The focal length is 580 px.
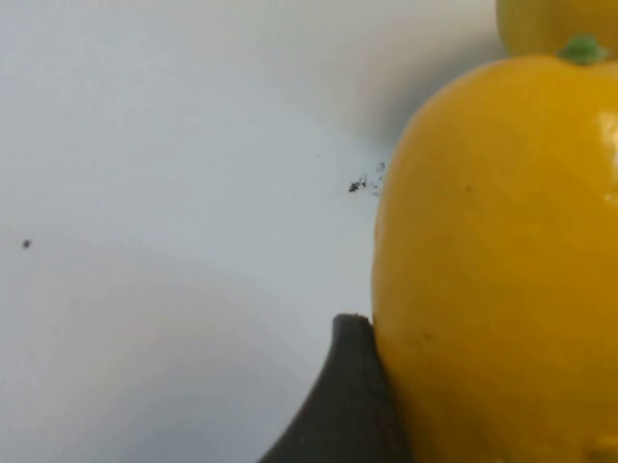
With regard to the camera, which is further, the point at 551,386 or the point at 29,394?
the point at 29,394

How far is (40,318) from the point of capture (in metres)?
0.220

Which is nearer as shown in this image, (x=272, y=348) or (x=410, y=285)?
(x=410, y=285)

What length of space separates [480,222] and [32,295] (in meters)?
0.184

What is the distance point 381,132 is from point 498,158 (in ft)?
0.412

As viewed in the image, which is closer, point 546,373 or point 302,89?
point 546,373

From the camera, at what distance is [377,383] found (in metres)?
0.085

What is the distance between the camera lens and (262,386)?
22.0 cm

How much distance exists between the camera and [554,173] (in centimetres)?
8.2

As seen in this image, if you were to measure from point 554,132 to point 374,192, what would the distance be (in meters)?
0.128

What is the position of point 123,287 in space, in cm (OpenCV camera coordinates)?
(-6.7, 1.6, 21.7)

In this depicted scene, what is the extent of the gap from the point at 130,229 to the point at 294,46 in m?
0.088

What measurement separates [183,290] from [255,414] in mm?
54

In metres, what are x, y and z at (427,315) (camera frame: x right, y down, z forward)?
(0.019, 0.011, 0.093)

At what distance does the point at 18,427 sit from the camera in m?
0.225

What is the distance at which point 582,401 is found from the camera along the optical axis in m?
0.082

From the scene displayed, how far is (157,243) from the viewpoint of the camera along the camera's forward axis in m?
0.215

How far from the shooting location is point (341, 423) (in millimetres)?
73

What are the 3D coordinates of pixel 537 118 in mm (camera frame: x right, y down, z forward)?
(33, -18, 85)

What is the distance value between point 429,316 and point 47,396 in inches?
7.15

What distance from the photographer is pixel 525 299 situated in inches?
3.27
